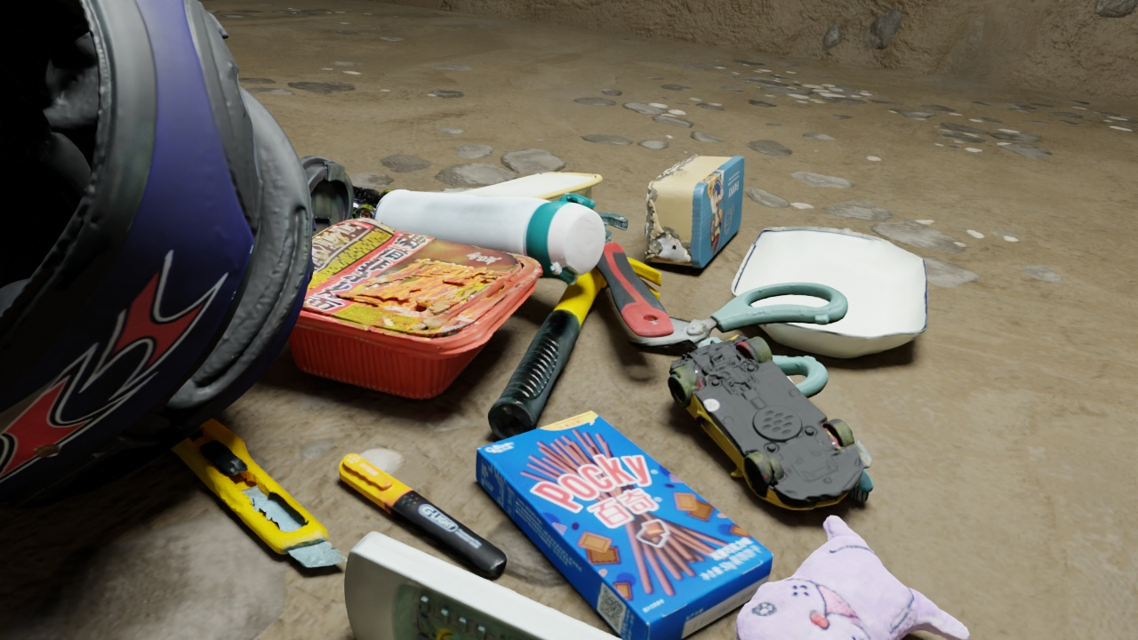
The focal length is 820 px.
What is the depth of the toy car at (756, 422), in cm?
52.0
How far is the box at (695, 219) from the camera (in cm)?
85.5
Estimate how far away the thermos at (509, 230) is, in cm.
70.6
